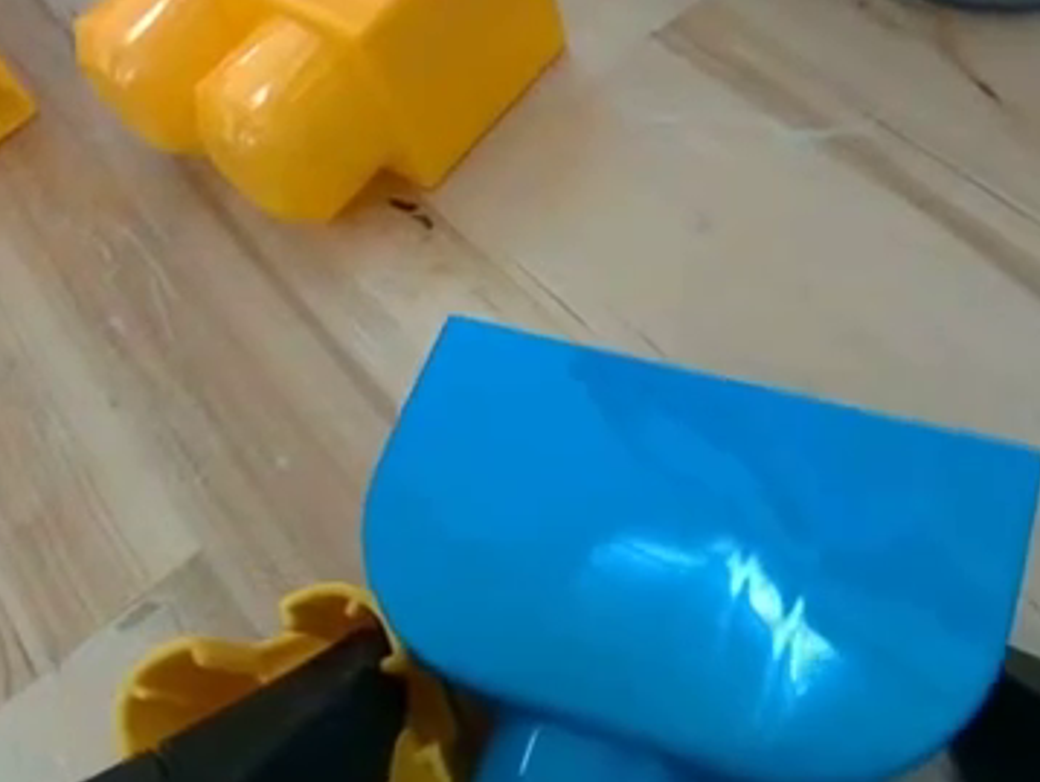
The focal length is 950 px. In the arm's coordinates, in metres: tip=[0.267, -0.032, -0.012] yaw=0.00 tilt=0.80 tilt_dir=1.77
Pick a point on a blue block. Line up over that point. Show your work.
Blue block: at (707, 641)
Spot straight below the gripper: (680, 673)
Offset right in the image ≈ 0.005 m
Offset up in the image ≈ -0.005 m (as if seen from straight overhead; perspective puts the point's pixel above the landing spot)
Image right, in the arm's axes = (cos(yaw), sin(yaw)) = (cos(0.00), sin(0.00)) = (1.000, 0.000)
Image up, in the arm's axes = (-sin(yaw), cos(yaw)) = (0.000, 1.000)
Move = offset right × image right + offset up × image up = 0.005 × (1.000, 0.000) + (-0.005) × (0.000, 1.000) = (0.005, -0.005) m
Target = tip + move = (0.267, -0.032) + (0.005, -0.005) = (0.272, -0.037) m
Length of the move = √(0.005² + (-0.005)²) = 0.007 m
Lined up before the move (within 0.02 m)? 0.007 < 0.02, so yes
